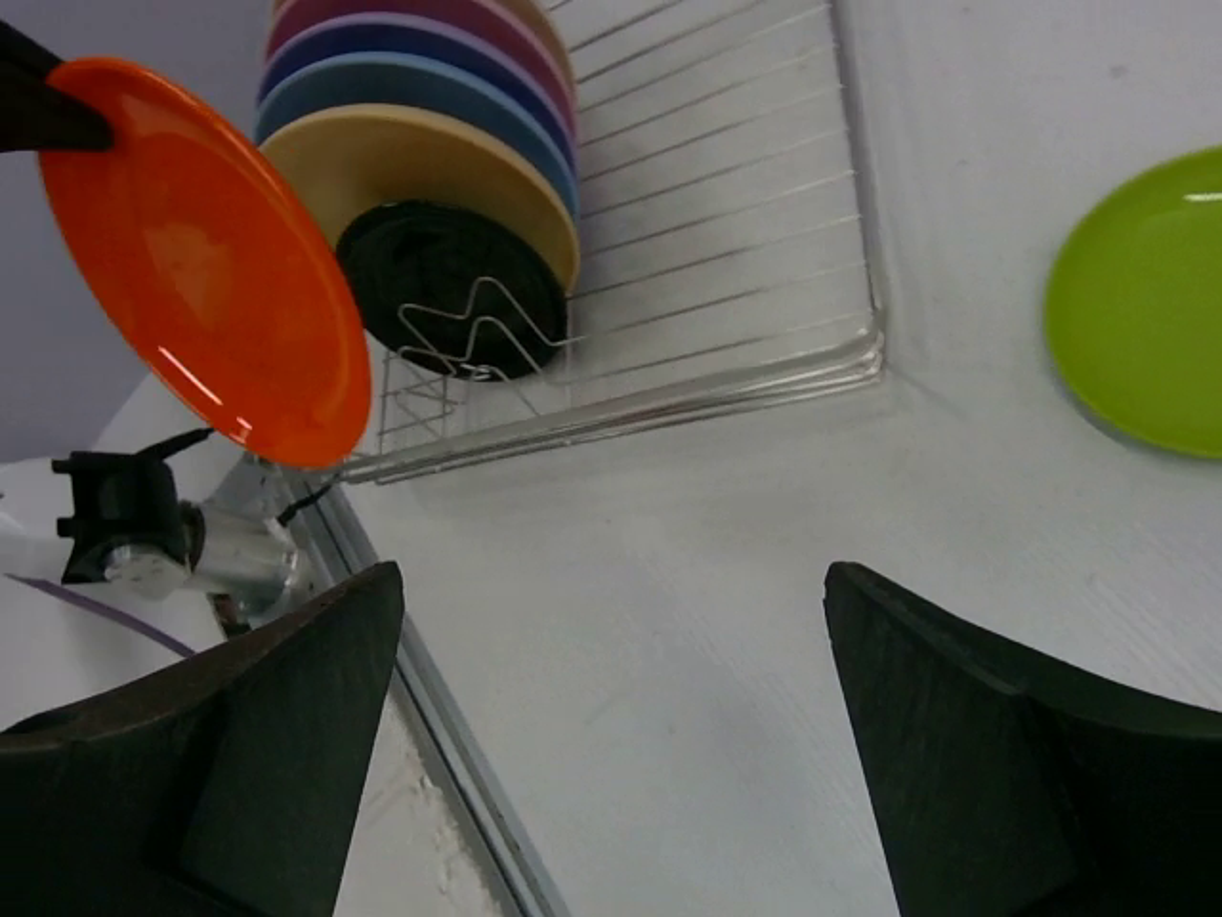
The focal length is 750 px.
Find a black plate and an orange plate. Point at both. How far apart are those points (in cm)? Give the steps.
Black plate: at (413, 253), depth ≈ 44.8 cm
Orange plate: at (201, 256), depth ≈ 30.0 cm
Gap across the image ≈ 6.2 cm
Depth gap = 44.8 − 30.0 = 14.8 cm
Total distance = √(gap across the image² + depth gap²) = √(6.2² + 14.8²) = 16.0 cm
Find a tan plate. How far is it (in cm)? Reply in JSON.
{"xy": [350, 161], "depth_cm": 40.1}
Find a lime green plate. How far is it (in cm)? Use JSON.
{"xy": [1135, 285], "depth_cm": 36.0}
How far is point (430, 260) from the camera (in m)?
0.452
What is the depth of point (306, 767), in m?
0.102
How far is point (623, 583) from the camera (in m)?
0.461
